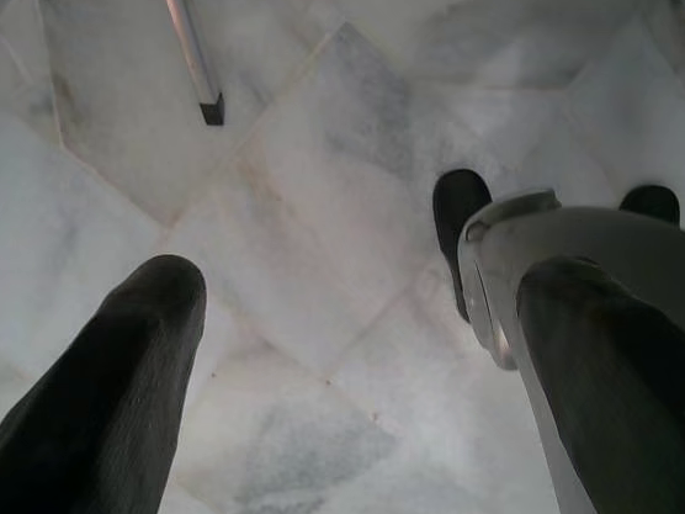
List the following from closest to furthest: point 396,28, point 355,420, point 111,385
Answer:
1. point 111,385
2. point 396,28
3. point 355,420

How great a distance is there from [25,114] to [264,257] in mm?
337

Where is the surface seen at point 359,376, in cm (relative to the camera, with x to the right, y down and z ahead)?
(2.1, 15.1, 62.3)

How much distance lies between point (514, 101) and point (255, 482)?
22.57 inches

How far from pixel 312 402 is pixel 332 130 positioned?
339mm

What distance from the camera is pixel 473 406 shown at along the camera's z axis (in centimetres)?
62.1

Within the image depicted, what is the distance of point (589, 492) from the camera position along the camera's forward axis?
0.082 metres

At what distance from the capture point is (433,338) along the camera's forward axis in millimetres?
612

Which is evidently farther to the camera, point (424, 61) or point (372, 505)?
point (372, 505)

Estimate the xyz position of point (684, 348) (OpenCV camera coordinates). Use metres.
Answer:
(0.046, 0.012, 0.068)

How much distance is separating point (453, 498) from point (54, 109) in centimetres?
69.9

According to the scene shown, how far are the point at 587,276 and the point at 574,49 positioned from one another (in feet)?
1.842

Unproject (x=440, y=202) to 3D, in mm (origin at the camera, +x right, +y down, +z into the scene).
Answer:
(113, -62, 576)

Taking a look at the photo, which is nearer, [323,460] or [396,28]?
[396,28]

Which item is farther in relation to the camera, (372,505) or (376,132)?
(372,505)

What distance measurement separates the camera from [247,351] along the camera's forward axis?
2.045 feet

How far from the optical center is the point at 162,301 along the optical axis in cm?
7.9

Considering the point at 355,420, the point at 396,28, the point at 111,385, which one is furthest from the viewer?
the point at 355,420

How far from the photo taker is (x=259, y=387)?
630 millimetres

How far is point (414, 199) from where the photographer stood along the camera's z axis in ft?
1.929

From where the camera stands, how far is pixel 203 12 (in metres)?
0.561

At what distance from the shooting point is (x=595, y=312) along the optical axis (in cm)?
7.7

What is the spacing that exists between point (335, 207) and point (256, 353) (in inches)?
8.21
